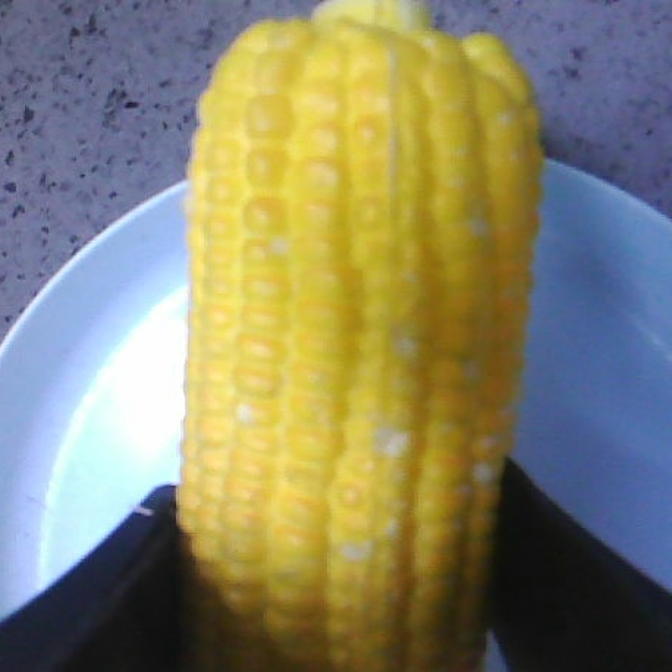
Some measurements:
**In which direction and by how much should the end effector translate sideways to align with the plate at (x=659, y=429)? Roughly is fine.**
7 cm to the right

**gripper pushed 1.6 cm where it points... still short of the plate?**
Yes

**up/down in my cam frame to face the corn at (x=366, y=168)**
Up

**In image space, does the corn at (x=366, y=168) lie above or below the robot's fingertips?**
Above

